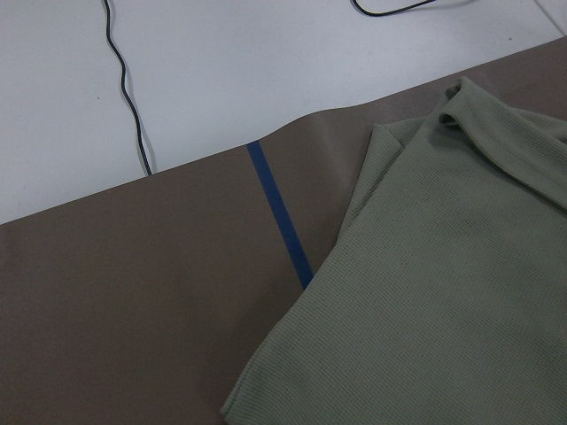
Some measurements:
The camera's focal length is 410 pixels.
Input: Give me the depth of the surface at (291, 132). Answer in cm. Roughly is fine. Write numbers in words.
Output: thirty-two centimetres
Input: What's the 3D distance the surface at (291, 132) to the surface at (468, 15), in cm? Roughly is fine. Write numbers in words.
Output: thirty-four centimetres
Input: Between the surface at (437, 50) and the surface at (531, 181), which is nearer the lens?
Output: the surface at (531, 181)
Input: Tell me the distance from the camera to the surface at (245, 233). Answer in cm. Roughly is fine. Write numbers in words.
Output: thirty centimetres
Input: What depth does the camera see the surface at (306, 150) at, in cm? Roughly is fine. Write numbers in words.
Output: thirty-two centimetres
